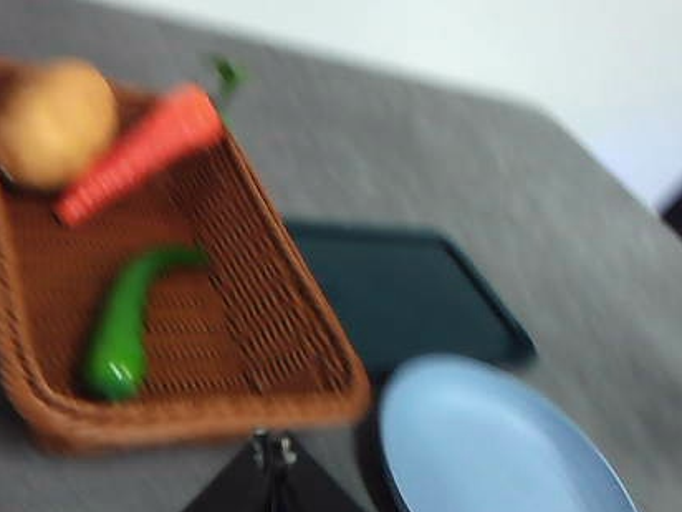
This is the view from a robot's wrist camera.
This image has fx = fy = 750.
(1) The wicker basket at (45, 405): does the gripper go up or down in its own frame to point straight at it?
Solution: Down
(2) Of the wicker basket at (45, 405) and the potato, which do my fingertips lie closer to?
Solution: The wicker basket
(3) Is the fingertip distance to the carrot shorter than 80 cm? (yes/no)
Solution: Yes
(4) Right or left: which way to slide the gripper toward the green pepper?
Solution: Left
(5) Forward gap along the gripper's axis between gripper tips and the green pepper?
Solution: Around 25.2 cm
